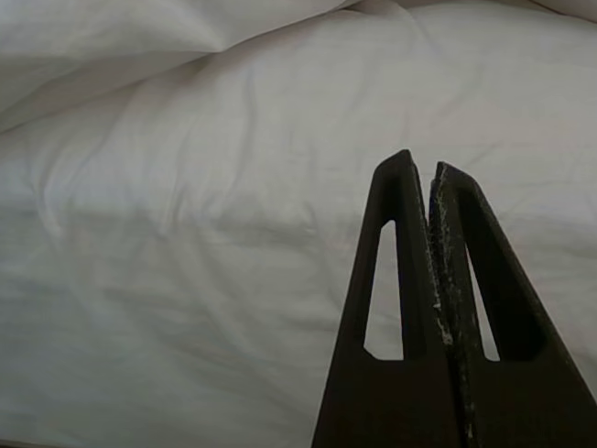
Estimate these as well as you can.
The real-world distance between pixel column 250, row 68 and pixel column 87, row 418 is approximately 24.9 centimeters.
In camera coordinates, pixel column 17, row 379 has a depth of 39.7 centimeters.
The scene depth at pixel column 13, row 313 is 35.8 centimeters.
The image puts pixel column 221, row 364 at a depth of 32.3 centimeters.
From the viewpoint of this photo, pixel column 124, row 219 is 29.8 centimeters away.
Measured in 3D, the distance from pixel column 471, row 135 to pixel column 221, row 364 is 17.7 centimeters.
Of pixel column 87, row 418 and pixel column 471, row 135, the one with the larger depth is pixel column 87, row 418.
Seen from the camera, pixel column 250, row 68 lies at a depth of 30.0 centimeters.
